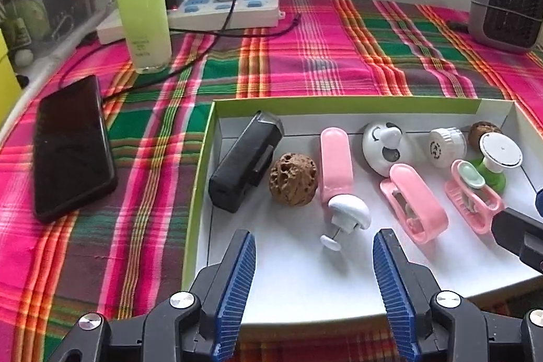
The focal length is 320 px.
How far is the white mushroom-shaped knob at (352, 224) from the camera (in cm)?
17.3
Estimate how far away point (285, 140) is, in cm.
23.1
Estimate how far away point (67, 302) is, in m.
0.14
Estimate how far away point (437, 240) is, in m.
0.18
